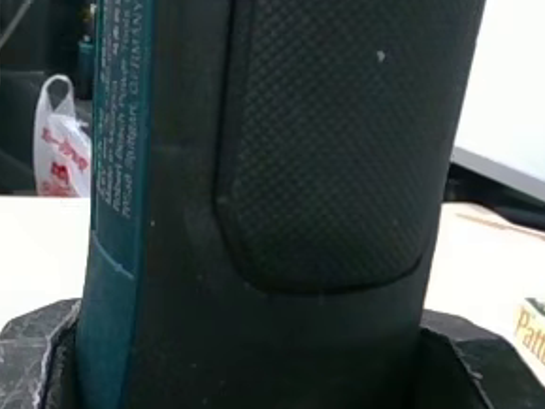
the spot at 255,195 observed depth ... 6.3 centimetres.
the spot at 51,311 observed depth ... 8.0 centimetres.
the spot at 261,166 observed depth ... 6.2 centimetres.
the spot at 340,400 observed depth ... 7.2 centimetres.
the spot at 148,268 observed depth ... 6.5 centimetres.
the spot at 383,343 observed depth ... 7.3 centimetres.
